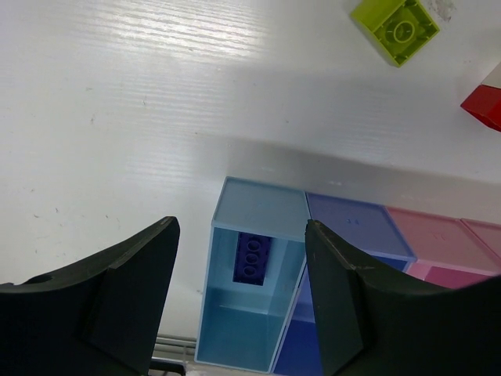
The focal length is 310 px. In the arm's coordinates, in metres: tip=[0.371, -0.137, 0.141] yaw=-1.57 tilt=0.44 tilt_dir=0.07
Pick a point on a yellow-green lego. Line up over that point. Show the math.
Yellow-green lego: pixel (399, 25)
Spot straight below the gripper: (249, 146)
Offset right in the picture ≈ 0.098 m
Offset up in the picture ≈ 0.092 m
Picture right, in the arm's axes = (cos(yaw), sin(yaw)) = (cos(-1.57), sin(-1.57)) = (0.001, -1.000)
Picture up, in the arm's axes = (-sin(yaw), cos(yaw)) = (1.000, 0.001)
Move = offset right · picture right + offset up · picture up = 0.098 · (0.001, -1.000) + 0.092 · (1.000, 0.001) = (0.092, -0.098) m
Target = tip + move = (0.371, -0.137) + (0.092, -0.098) = (0.463, -0.235) m
Length of the move = √(0.092² + (-0.098)²) = 0.134 m
Lined up already (within 0.02 m)? 0.134 ≥ 0.02, so no
